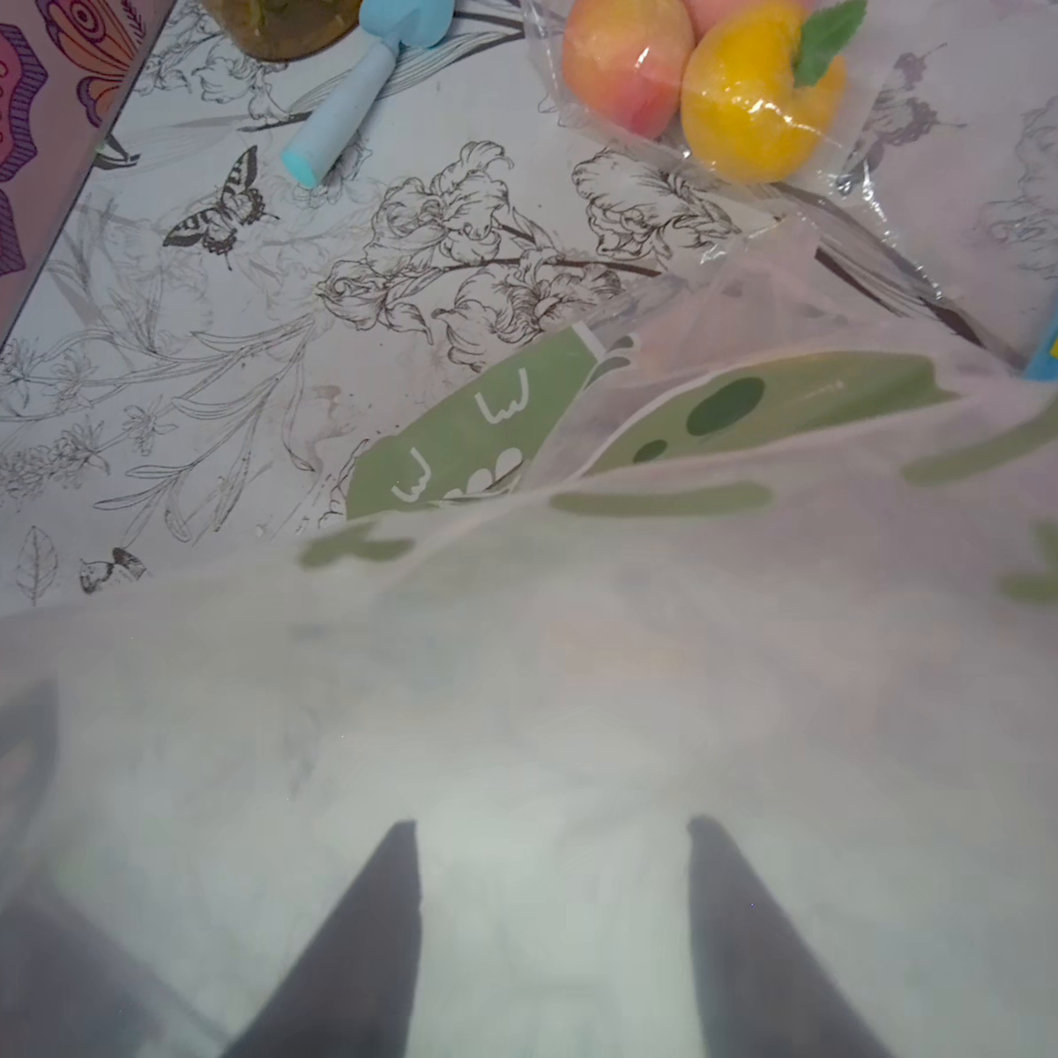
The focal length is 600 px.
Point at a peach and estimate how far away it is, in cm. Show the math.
Location: (628, 38)
Opposite edges: (562, 69), (683, 69)
Apparent span = 683 - 562 = 121 px
Real span ≈ 6.2 cm
Distance from the camera = focal length * real span / apparent span = 600 * 6.2 / 121 = 30.7 cm
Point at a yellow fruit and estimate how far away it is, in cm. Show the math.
Location: (756, 122)
Opposite edges: (696, 46), (824, 132)
Apparent span = sqrt((824 - 696)^2 + (132 - 46)^2) = 154 px
Real span ≈ 7.1 cm
Distance from the camera = focal length * real span / apparent span = 600 * 7.1 / 154 = 27.7 cm
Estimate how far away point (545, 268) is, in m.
0.34
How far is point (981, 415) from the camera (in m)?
0.28
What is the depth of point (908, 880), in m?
0.25
